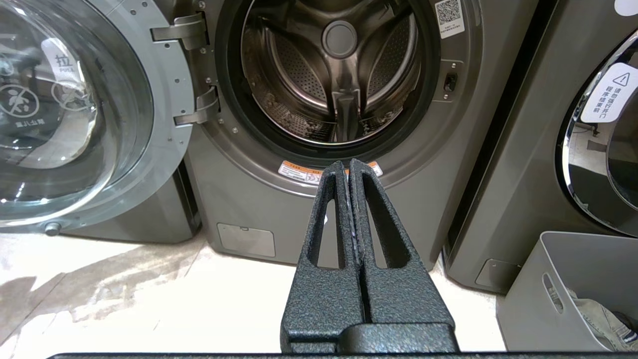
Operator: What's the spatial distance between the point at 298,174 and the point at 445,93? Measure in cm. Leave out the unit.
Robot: 37.6
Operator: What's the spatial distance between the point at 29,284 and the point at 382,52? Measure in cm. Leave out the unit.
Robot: 129.0
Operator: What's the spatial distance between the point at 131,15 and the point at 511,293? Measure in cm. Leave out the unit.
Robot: 99.8
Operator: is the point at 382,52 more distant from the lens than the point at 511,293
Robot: yes
